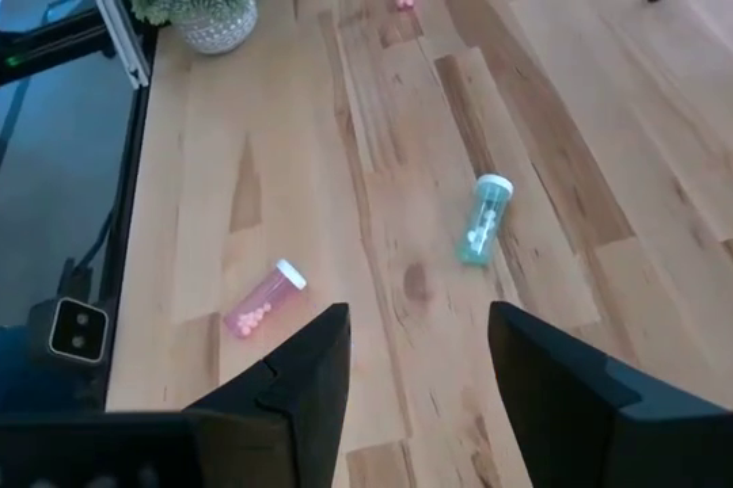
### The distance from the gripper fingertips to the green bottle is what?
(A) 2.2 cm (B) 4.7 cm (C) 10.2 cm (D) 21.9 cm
D

